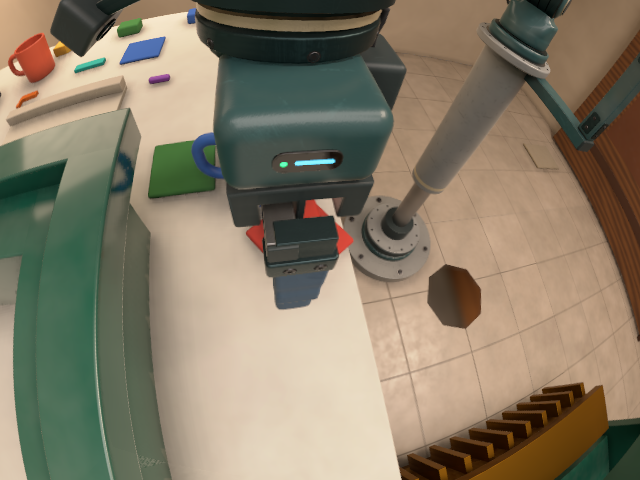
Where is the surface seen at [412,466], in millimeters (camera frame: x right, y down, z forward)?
(312, 764, 803)

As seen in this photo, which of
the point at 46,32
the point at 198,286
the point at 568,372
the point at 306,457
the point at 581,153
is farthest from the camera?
the point at 581,153

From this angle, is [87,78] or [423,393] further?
[423,393]

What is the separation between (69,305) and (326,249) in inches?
4.78

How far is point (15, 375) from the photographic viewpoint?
9.8cm

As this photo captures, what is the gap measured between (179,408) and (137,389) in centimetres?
4.3

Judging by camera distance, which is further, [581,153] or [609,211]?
[581,153]

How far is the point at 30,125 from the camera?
280 millimetres

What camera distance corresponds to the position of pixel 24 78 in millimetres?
337

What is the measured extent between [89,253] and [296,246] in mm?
107

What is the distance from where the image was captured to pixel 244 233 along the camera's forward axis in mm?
267

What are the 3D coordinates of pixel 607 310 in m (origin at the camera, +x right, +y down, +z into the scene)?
(1.816, 0.445, 1.290)

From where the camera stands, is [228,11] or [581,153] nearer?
[228,11]

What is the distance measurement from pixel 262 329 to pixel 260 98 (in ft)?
0.649

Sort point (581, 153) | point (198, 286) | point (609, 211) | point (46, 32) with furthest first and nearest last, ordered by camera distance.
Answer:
point (581, 153) → point (609, 211) → point (46, 32) → point (198, 286)

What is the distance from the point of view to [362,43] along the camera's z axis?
79 mm

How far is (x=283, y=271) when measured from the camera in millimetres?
106

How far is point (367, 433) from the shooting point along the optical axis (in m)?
0.206

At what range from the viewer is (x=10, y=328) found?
0.600 ft

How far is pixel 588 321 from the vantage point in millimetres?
1235

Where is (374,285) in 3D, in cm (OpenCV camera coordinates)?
(21.1, 17.6, 116.6)

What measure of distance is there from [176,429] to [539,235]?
184.7 cm

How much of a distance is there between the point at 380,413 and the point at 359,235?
100.4 centimetres
